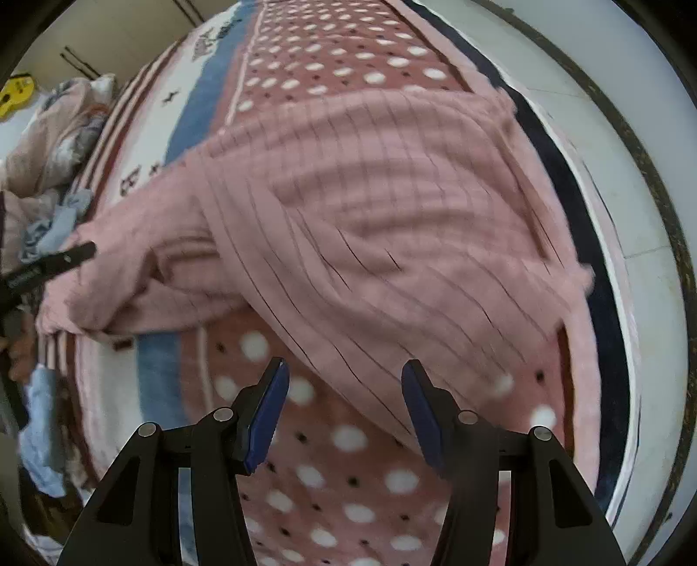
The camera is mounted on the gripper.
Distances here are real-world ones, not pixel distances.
need distance point 232,114 to point 342,364 29.9 cm
need distance point 310,437 to point 157,395 16.0 cm
need distance point 436,339 to point 326,426 8.4 cm
What is the distance between the camera and point 524,324? 12.3 cm
Range to point 310,437? 15.2 cm
What's the camera's distance to point 342,364? 14.7 cm
Range to point 157,395? 19.5 cm
How much distance separates the camera from point 232,114? 24.3 cm
